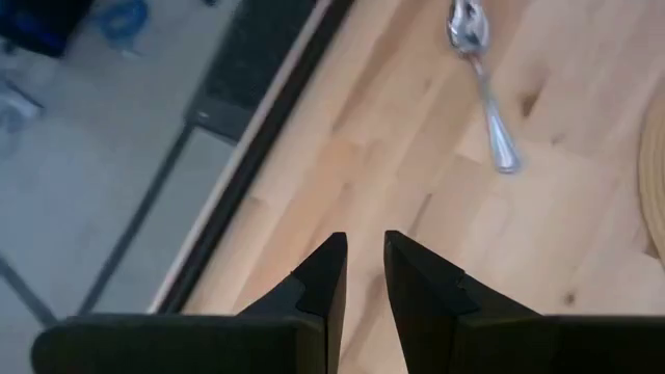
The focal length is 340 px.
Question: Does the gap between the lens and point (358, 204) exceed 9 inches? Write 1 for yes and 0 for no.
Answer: 1

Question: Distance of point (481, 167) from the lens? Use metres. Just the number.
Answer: 0.317

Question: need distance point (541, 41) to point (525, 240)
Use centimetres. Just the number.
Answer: 19.4

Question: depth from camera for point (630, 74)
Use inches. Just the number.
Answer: 11.6

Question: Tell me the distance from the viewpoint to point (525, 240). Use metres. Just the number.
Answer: 0.294

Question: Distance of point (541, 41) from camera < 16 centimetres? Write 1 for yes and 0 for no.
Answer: 0

